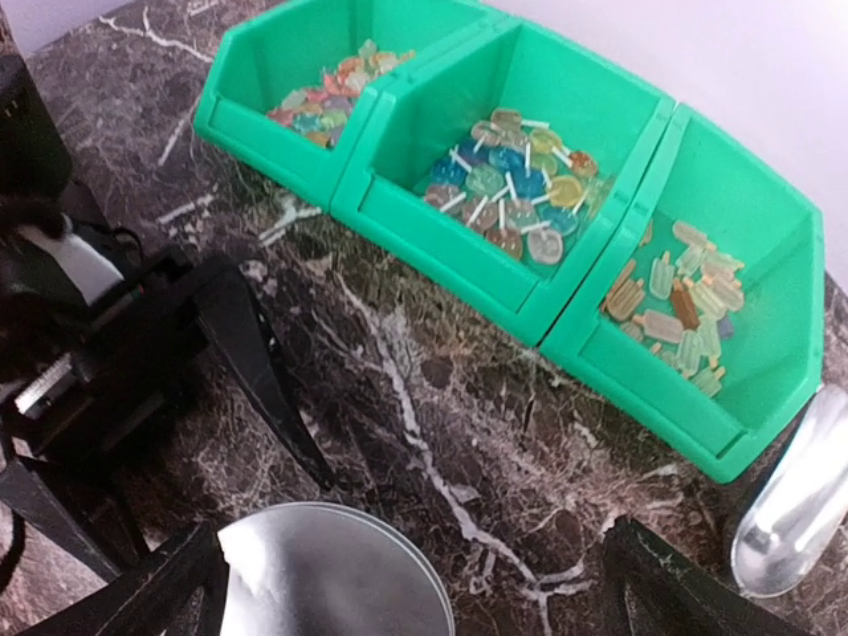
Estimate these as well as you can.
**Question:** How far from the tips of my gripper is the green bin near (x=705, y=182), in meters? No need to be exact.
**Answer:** 0.28 m.

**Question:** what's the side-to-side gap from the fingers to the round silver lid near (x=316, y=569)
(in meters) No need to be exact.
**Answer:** Left by 0.03 m.

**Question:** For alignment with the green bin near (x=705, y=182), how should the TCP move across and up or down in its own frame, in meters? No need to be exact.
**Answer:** Right by 0.19 m, then up by 0.06 m.

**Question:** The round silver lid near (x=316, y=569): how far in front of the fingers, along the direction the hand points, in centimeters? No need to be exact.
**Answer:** 1 cm.

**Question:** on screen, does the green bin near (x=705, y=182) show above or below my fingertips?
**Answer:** Above.

